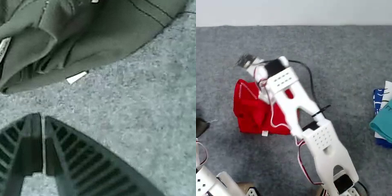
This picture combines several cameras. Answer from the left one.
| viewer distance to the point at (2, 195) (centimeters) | 9.3 |
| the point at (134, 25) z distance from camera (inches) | 8.6 |
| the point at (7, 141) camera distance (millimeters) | 114 |
